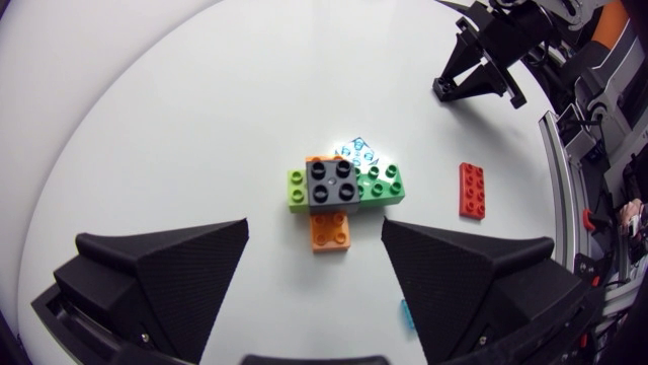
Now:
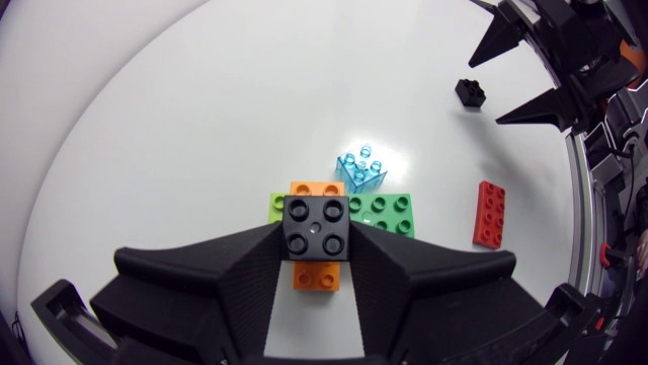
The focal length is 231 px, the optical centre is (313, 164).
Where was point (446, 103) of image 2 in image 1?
[424, 100]
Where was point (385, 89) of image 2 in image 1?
[369, 91]
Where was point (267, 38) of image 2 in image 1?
[258, 49]
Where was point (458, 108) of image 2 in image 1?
[435, 104]
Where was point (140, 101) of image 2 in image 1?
[139, 113]
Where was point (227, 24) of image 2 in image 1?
[217, 38]
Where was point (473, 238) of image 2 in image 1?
[459, 210]
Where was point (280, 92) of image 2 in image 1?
[277, 98]
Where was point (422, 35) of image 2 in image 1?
[399, 40]
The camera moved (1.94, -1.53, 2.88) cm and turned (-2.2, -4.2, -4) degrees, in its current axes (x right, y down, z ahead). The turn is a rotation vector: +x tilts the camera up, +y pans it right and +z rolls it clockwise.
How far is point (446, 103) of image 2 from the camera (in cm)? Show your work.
Same point in image 1: (424, 100)
Lens distortion: too large to triangulate
Depth by eye ≈ 24.2 cm
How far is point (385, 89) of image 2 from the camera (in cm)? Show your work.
Same point in image 1: (369, 91)
Lens distortion: small
With the camera's turn undone = (369, 91) rotated by (2.2, 4.2, 4) degrees = (394, 84)
Parallax in x = 394 − 385 = 9 px, too small to triangulate
Depth by eye ≈ 25.4 cm
